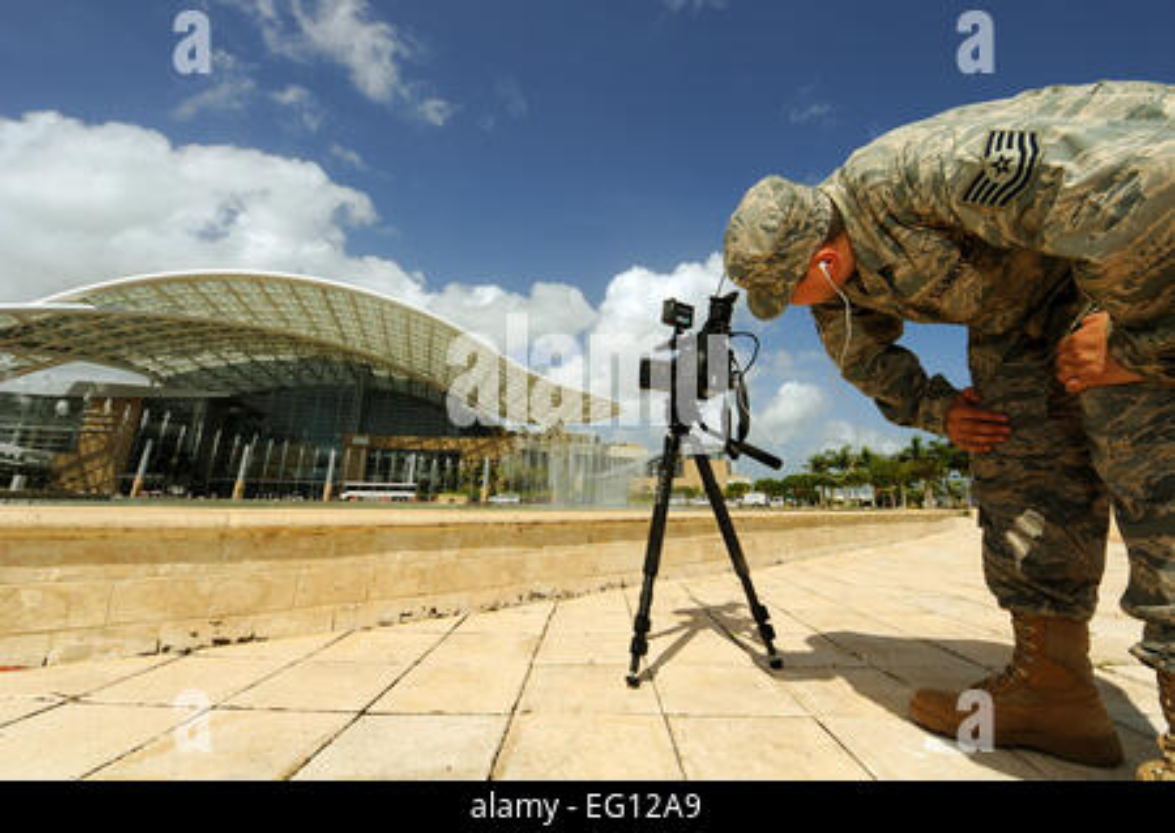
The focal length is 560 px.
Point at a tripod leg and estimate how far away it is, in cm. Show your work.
Pixel: (654, 554)
Endpoints: (633, 688), (674, 432)
Apparent size = sqrt((674 - 633)**2 + (688 - 432)**2) = 259 px
True size ~ 53.9 cm
Depth = focal length * true size / apparent size = 560 * 53.9 / 259 = 116.5 cm
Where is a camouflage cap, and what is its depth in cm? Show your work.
Pixel: (774, 241)
Endpoints: (753, 314), (795, 184)
Apparent size = sqrt((795 - 753)**2 + (314 - 184)**2) = 137 px
True size ~ 21.5 cm
Depth = focal length * true size / apparent size = 560 * 21.5 / 137 = 87.9 cm
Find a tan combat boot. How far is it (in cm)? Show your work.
Pixel: (1037, 695)
Endpoints: (915, 693), (1100, 701)
Apparent size = sqrt((1100 - 915)**2 + (701 - 693)**2) = 185 px
True size ~ 28.6 cm
Depth = focal length * true size / apparent size = 560 * 28.6 / 185 = 86.6 cm
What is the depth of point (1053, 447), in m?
0.879
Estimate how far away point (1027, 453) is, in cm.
89.5
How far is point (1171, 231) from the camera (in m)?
0.614
